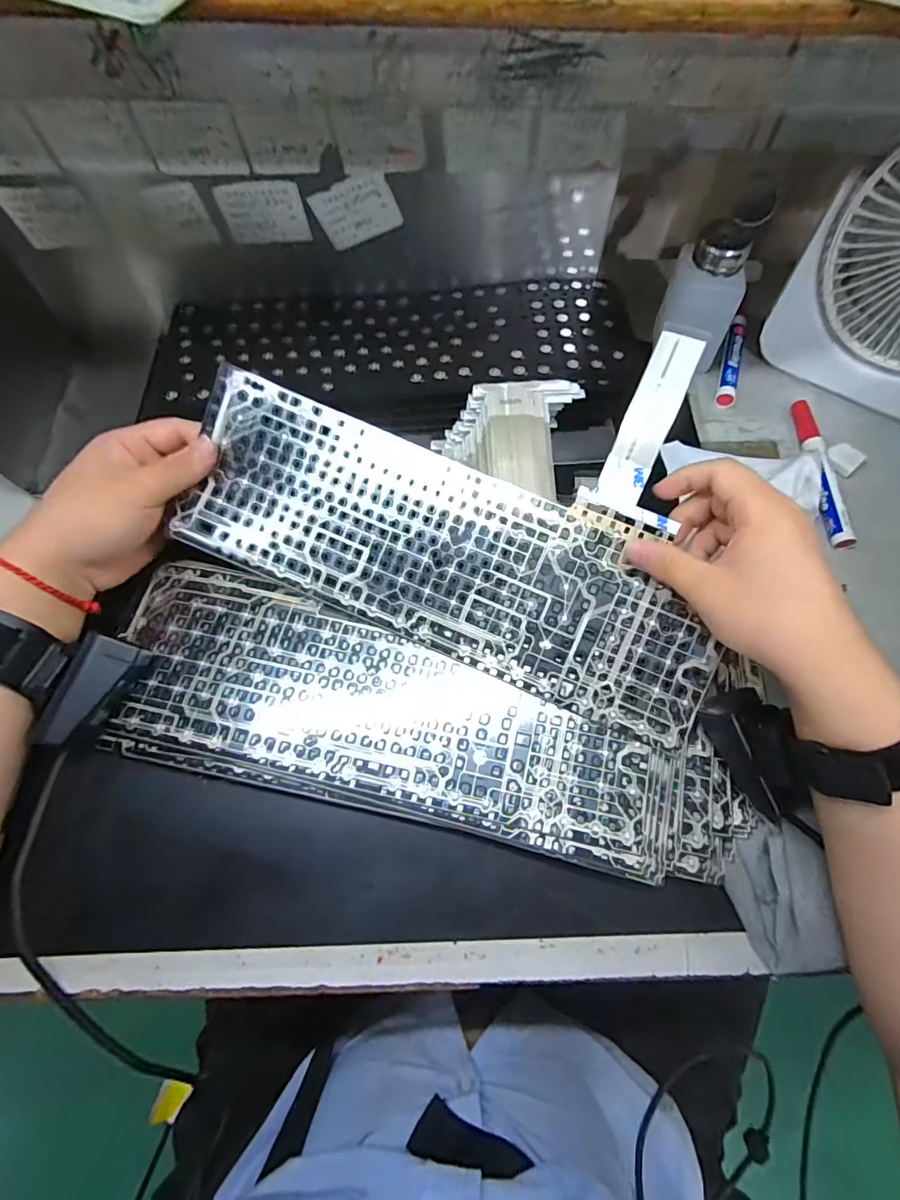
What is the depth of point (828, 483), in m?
0.390
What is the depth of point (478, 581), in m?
0.316
